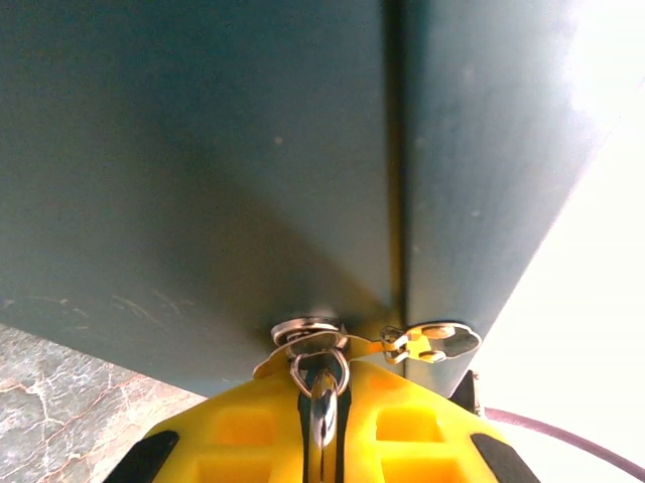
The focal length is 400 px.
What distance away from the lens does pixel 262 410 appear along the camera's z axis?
7.2cm

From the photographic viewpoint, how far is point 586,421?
20.28 inches

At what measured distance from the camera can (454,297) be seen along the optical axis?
75 mm

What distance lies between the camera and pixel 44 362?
0.114 m

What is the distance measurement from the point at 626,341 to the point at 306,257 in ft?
2.058

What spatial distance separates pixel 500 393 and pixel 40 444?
56.7 cm

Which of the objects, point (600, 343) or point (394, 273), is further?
point (600, 343)

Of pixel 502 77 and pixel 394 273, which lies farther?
pixel 394 273

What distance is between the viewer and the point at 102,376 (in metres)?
0.136

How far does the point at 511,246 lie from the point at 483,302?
0.69 inches

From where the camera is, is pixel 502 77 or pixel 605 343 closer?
pixel 502 77

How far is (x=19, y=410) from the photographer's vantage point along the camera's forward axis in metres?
0.109

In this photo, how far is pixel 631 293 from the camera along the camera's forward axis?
53.3cm

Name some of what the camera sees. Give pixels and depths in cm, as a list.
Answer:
- key (323, 413): 6.3 cm
- round metal keyhole (307, 329): 8.2 cm

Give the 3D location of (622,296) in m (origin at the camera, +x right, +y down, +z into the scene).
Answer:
(0.415, 0.073, 0.534)

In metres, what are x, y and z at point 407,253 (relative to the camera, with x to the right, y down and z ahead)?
(0.015, 0.002, 0.065)

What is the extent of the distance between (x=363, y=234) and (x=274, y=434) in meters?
0.036

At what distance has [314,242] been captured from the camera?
6.6 cm
